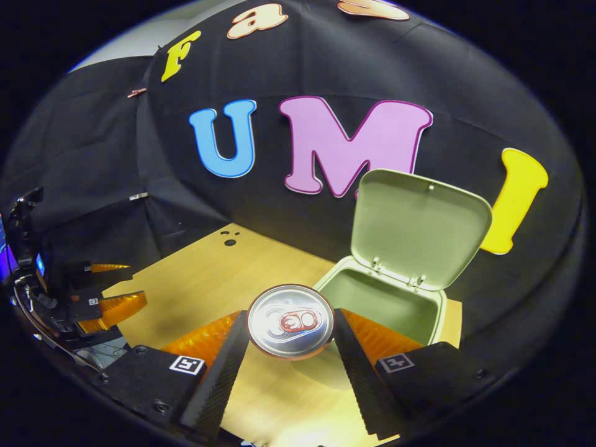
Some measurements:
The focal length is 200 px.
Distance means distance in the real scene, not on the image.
Q1. Quick check: how far is point (377, 184) from point (207, 123)?
A1. Roughly 62.5 cm

Q2. So how far away from us is point (207, 123) in this picture?
A2. Roughly 56.9 cm

Q3. Out of point (218, 213) and point (401, 286), which one is the farther away?
A3. Point (218, 213)

Q4. Determine whether point (271, 252) or point (242, 98) is closer to the camera.
A4. Point (242, 98)

Q5. Quick check: how far is point (242, 98) from point (401, 286)?
A5. Roughly 65.1 cm

Q6. Guess how far point (313, 287) is from the lens.
A6. Roughly 27.4 cm

Q7. Can you tell how far point (377, 184) is from the camera?
A7. Roughly 24.6 cm

